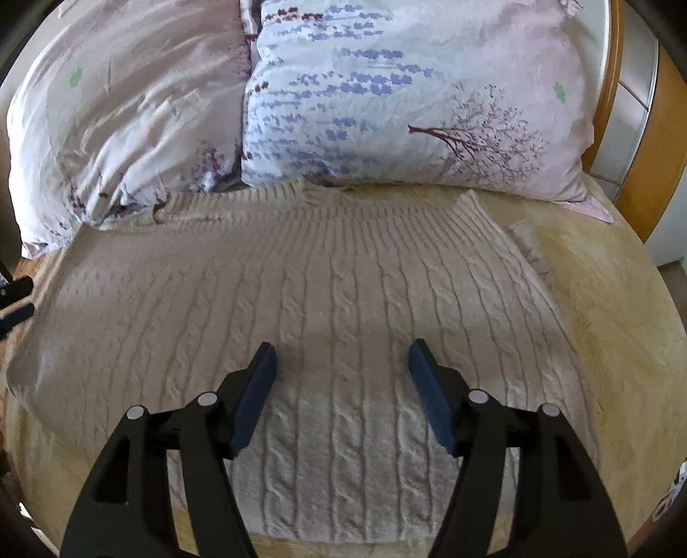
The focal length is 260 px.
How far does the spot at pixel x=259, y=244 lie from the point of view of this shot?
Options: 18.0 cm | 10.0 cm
18.0 cm
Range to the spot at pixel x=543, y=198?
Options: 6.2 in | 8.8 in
8.8 in
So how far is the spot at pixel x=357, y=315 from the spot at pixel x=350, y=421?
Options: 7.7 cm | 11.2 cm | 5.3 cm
5.3 cm
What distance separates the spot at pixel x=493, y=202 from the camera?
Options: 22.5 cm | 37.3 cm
22.5 cm
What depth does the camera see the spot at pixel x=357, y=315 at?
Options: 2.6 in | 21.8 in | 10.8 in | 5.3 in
5.3 in
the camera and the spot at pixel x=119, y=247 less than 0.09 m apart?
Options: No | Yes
No
